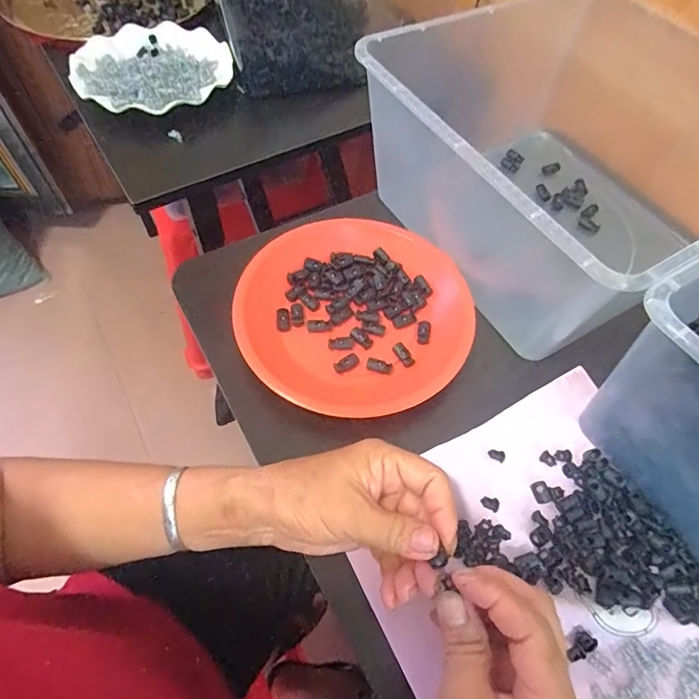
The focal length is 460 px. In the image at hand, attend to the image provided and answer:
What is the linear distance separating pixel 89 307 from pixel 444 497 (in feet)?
4.31

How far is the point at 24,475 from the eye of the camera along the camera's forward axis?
323 millimetres

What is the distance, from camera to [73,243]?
4.639ft

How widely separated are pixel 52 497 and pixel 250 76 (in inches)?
19.65

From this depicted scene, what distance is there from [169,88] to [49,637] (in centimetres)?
53.3

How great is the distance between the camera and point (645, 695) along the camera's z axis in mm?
271

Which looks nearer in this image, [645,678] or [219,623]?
[645,678]

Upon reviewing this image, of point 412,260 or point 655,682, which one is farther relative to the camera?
point 412,260

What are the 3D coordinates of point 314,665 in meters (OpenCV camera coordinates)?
(-0.056, 0.503, 0.730)

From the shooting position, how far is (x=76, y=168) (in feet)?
4.46

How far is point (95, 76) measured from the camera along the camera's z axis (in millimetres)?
541

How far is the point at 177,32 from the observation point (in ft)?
1.99

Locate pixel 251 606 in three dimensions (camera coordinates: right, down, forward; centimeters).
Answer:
(-16.7, 43.9, 78.3)

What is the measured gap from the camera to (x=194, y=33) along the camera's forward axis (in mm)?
603

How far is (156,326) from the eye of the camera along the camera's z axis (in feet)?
4.16

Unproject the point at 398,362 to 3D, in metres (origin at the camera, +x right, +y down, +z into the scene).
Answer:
(0.041, 0.011, 0.383)

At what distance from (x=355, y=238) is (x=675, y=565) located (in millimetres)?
346

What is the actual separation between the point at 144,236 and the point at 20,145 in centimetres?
39.9

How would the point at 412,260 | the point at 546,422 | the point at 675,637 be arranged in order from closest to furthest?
1. the point at 675,637
2. the point at 546,422
3. the point at 412,260

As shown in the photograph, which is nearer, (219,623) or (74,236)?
(219,623)

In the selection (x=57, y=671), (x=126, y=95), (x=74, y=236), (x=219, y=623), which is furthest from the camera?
(x=74, y=236)

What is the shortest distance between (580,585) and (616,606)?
0.076ft

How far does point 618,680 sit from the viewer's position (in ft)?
0.90
